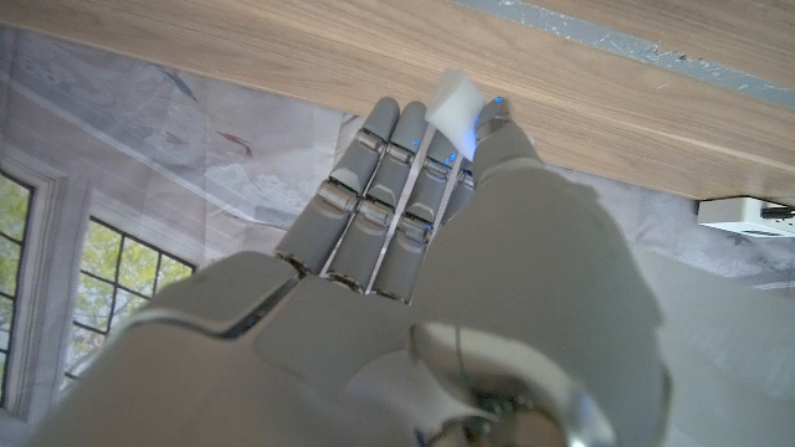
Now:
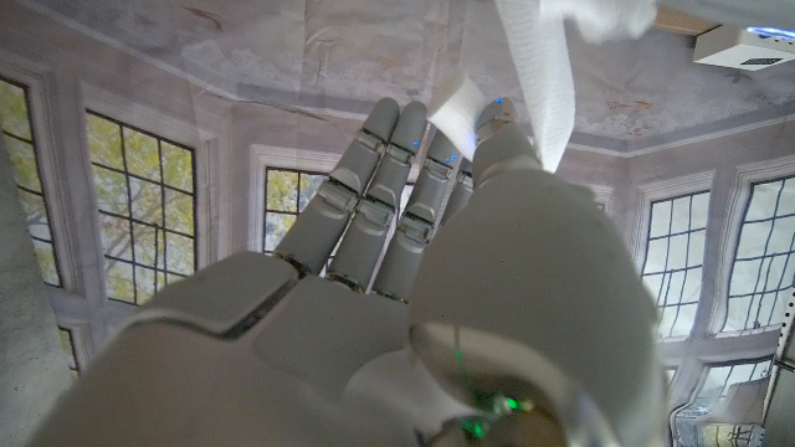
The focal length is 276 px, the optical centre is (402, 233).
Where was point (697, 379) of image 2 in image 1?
out of view
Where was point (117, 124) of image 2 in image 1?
[119, 234]
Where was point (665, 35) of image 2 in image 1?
[670, 196]
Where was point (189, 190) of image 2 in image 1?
hidden
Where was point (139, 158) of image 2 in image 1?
[134, 270]
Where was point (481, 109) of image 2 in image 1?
moved
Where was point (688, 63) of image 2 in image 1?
[694, 223]
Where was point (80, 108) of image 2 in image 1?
[84, 215]
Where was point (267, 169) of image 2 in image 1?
hidden
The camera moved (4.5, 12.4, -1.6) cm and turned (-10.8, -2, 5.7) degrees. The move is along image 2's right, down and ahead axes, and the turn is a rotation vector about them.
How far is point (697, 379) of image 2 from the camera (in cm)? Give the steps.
Same point in image 1: out of view, so can't triangulate
Depth by eye ~ 62.7 cm
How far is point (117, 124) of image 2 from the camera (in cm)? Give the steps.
Same point in image 1: (119, 234)
Lens distortion: small, but non-square pixels can throw off triangulation
Depth by eye ~ 44.0 cm
